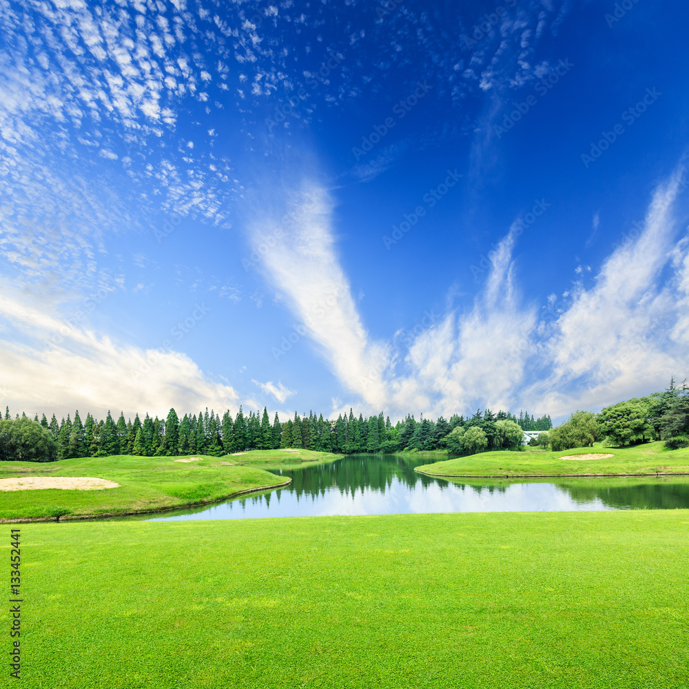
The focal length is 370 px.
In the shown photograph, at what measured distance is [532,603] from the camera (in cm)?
770

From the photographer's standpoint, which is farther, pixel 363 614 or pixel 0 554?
pixel 0 554

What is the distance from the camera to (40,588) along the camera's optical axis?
29.3 feet

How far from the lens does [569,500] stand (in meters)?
32.0

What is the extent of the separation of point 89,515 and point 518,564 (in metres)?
32.9

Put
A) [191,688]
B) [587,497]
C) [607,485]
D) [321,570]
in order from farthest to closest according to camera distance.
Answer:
[607,485]
[587,497]
[321,570]
[191,688]

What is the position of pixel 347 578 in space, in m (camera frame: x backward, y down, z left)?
(-9.19, 5.87, -0.08)

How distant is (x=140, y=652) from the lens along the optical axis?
6.27 m

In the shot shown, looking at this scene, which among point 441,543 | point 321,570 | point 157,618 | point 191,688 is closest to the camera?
point 191,688

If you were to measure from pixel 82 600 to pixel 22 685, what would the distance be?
2.90 metres

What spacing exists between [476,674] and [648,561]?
7645mm

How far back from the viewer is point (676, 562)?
32.6 feet

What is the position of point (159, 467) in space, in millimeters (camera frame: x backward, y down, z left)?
(-63688, 21385, 32167)

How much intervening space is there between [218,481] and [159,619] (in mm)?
42069

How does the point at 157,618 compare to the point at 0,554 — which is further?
the point at 0,554

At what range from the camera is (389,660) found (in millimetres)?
5984

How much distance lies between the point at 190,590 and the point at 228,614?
5.78 feet

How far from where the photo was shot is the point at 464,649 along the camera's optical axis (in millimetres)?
6230

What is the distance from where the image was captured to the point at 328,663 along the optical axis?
19.3ft

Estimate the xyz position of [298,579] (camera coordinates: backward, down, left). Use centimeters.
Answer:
(-918, 590, 115)

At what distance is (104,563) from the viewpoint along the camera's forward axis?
10.7 metres

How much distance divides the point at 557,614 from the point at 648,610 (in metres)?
1.84

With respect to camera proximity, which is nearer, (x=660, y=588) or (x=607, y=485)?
(x=660, y=588)
